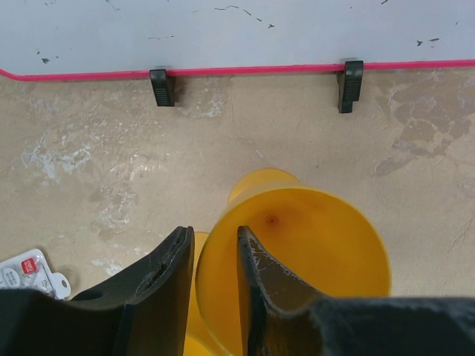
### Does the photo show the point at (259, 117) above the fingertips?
Yes.

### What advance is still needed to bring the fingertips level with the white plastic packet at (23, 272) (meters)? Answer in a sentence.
The approach depth from the fingertips to the white plastic packet at (23, 272) is about 0.062 m.

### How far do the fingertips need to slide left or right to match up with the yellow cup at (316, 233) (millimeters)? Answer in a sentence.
For the fingers to line up with the yellow cup at (316, 233), the hand should shift 47 mm to the right.

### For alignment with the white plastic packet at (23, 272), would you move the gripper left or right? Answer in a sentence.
Aligning the TCP with the white plastic packet at (23, 272) requires a shift to the left.

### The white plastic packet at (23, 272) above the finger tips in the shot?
No.

